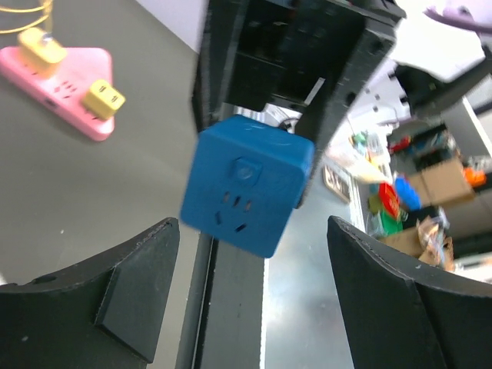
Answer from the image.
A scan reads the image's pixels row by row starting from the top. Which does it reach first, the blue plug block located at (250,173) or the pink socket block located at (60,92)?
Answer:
the pink socket block
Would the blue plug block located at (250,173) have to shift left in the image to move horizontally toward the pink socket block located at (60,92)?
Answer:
yes
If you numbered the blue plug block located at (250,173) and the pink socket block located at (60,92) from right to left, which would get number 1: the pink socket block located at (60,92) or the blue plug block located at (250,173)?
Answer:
the blue plug block
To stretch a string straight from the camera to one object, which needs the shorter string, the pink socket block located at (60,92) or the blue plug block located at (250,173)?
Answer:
the blue plug block
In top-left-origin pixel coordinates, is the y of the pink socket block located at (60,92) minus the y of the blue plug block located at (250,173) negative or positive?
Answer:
negative
